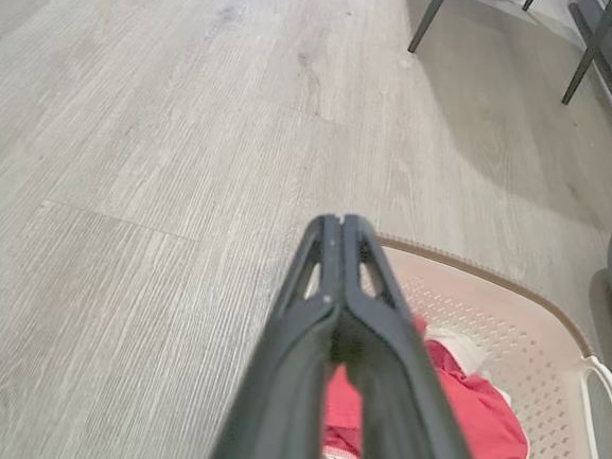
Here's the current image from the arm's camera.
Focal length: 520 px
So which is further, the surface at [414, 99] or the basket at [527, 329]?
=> the surface at [414, 99]
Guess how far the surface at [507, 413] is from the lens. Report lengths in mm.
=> 537 mm
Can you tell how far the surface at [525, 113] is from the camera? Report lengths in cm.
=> 103 cm
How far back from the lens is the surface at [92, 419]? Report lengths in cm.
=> 50 cm
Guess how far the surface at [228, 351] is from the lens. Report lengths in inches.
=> 23 in
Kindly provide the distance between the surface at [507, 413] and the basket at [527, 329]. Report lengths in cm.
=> 9 cm
